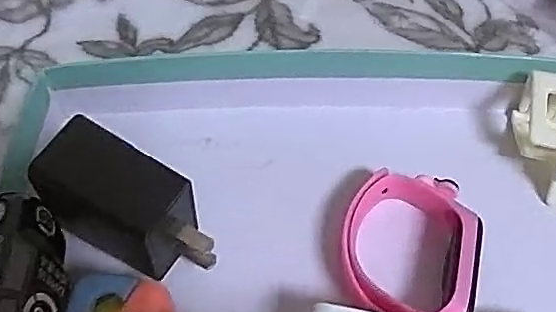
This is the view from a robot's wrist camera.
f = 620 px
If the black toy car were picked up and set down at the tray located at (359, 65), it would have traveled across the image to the right.
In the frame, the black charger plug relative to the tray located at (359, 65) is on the left.
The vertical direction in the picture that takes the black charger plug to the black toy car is down.
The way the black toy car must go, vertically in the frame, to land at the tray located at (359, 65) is up.
